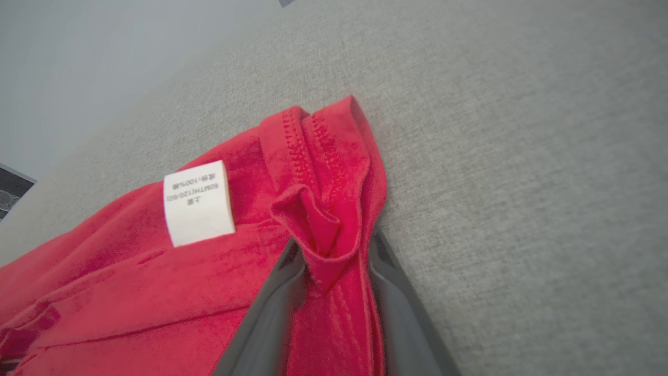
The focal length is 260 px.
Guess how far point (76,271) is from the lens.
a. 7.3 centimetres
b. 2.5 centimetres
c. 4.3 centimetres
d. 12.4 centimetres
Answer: d.
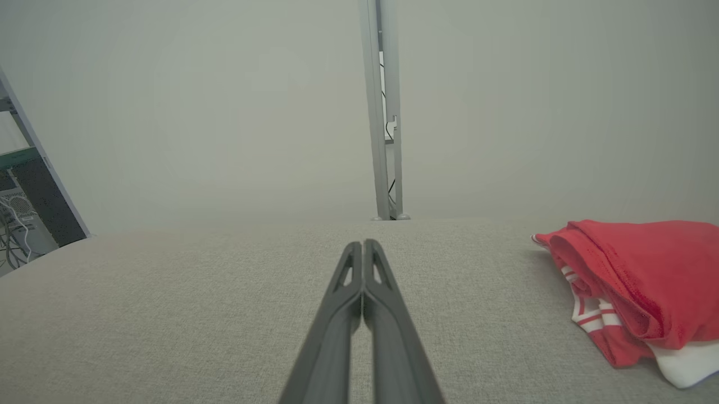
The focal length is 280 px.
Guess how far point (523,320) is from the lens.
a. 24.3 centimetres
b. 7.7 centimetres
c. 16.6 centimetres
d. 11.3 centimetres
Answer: a.
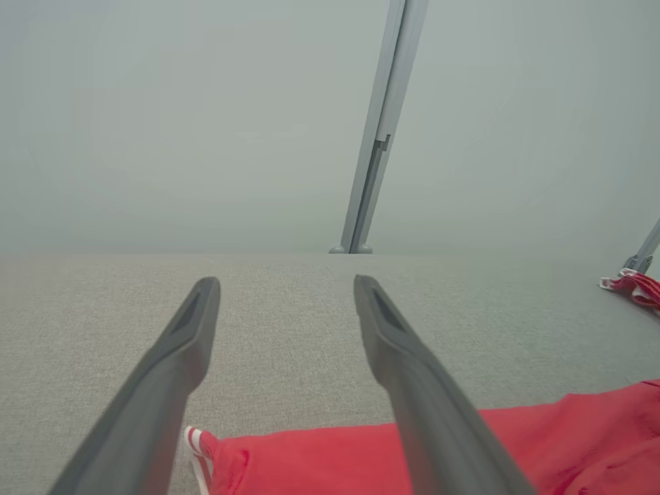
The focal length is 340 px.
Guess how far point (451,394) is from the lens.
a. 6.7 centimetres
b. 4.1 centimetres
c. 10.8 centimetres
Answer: a.
